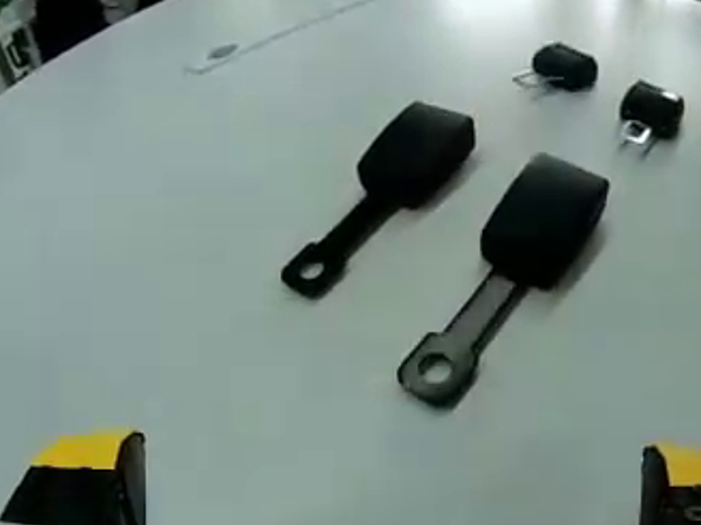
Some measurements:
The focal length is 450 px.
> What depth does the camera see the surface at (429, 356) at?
7.5 inches
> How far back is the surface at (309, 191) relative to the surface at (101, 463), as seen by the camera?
7.8 inches
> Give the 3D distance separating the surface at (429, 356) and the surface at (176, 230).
6.8 inches
